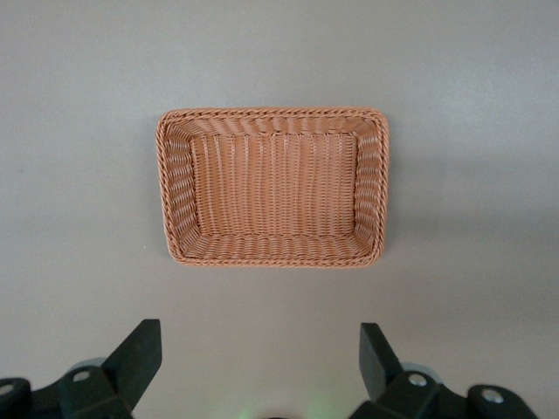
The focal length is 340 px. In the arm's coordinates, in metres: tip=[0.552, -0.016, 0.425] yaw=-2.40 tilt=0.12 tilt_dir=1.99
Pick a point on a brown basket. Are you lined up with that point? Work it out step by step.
Brown basket: at (268, 187)
Spot straight below the gripper: (285, 199)
Error right in the picture ≈ -0.027 m
Error up in the picture ≈ 0.022 m
Picture right, in the arm's axes = (cos(yaw), sin(yaw)) = (cos(-2.40), sin(-2.40)) = (-0.737, -0.675)
Picture up, in the arm's axes = (-sin(yaw), cos(yaw)) = (0.675, -0.737)
Move = error right × picture right + error up × picture up = -0.027 × (-0.737, -0.675) + 0.022 × (0.675, -0.737) = (0.035, 0.002) m
Goal = tip + move = (0.552, -0.016) + (0.035, 0.002) = (0.587, -0.014) m
Length of the move = √(0.035² + 0.002²) = 0.035 m
Lined up (within 0.02 m)? 0.035 ≥ 0.02, so no
